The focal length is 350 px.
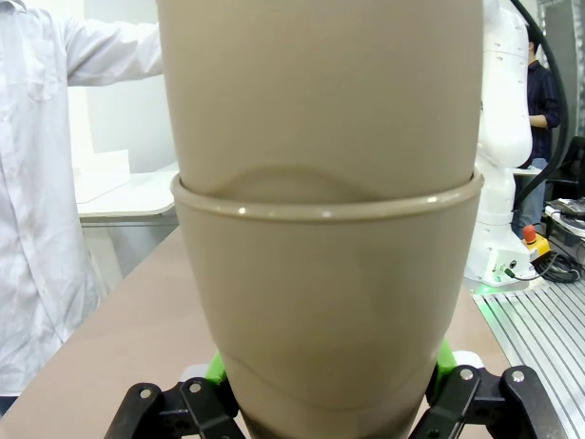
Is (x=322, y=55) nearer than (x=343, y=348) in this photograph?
Yes

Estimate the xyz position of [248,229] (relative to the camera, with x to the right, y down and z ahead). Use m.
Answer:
(-0.008, 0.002, 0.061)

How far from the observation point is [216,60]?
5.2 centimetres

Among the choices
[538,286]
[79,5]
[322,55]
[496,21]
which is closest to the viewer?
[322,55]

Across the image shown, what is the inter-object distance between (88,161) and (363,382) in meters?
1.397

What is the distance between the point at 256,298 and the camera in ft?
0.223

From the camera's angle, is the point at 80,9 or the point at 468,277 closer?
the point at 468,277

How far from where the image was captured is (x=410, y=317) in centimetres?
7.0

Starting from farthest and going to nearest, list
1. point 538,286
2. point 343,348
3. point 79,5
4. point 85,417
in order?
point 79,5 → point 538,286 → point 85,417 → point 343,348

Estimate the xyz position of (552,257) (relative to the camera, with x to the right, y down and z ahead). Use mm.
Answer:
(733, 105, 777)

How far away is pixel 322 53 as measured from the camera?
0.158 feet

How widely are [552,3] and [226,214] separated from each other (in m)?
4.632

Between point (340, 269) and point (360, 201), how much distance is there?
1.3 cm

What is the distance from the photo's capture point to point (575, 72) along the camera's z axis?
250.4 cm

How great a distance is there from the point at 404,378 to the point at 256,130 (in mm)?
71

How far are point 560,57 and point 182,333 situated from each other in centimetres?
428.0

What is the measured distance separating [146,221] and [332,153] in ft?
3.754

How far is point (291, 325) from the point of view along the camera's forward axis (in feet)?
0.225

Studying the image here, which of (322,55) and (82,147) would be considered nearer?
(322,55)

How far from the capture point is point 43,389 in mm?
315

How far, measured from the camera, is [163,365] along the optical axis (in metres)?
0.382

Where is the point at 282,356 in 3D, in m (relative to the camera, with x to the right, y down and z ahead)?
(-0.002, 0.031, 0.074)

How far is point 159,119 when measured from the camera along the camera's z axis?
2.496m
